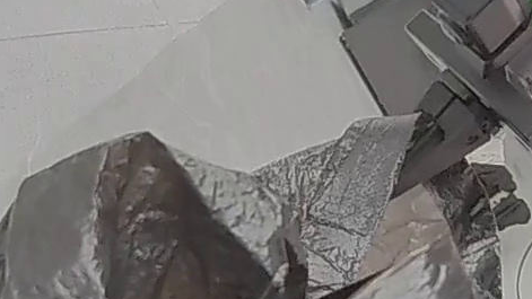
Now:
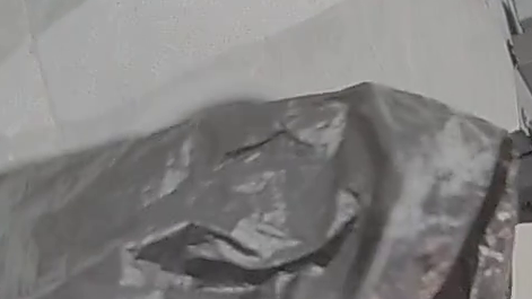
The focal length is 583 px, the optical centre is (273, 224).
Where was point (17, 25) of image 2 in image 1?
out of view
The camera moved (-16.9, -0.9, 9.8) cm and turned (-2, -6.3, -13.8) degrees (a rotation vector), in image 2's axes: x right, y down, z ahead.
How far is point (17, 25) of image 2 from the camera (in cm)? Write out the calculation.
Match in image 1: out of view, so can't triangulate
Depth by eye ≈ 38.7 cm
